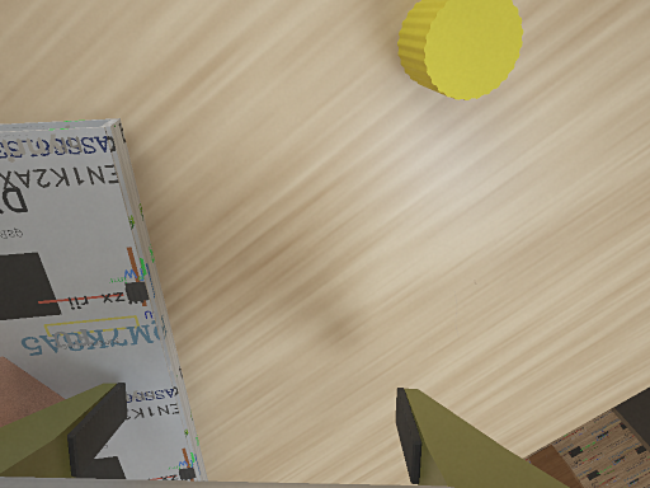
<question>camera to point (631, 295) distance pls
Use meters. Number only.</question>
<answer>0.158</answer>
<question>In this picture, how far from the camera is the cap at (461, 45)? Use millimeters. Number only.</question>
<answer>90</answer>
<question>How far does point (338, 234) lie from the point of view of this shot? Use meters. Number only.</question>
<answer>0.129</answer>
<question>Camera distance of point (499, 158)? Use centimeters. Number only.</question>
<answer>12.5</answer>
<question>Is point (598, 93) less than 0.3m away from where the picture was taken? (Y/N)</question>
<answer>Y.</answer>
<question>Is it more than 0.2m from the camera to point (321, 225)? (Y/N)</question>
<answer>N.</answer>
